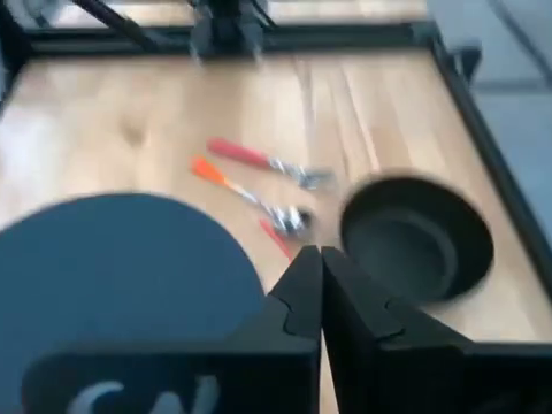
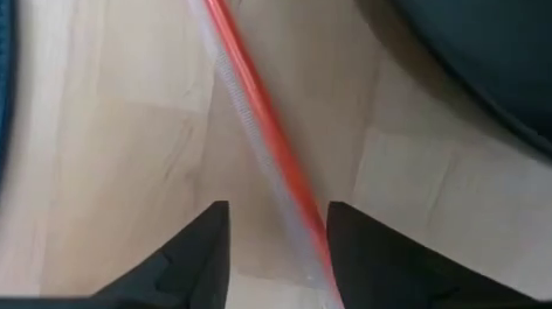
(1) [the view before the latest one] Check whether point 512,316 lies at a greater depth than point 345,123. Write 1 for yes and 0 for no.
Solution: 0
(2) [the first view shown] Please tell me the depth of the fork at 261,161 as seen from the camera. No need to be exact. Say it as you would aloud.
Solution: twenty-one inches
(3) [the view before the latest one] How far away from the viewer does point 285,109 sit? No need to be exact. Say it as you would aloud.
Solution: twenty-four inches
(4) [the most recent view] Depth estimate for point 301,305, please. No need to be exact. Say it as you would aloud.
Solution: five inches
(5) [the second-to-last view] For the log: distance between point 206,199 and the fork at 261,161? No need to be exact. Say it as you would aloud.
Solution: four inches
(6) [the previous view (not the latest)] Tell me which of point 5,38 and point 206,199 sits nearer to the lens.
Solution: point 206,199
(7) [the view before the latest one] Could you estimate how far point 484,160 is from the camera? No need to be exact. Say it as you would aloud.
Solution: twenty-two inches
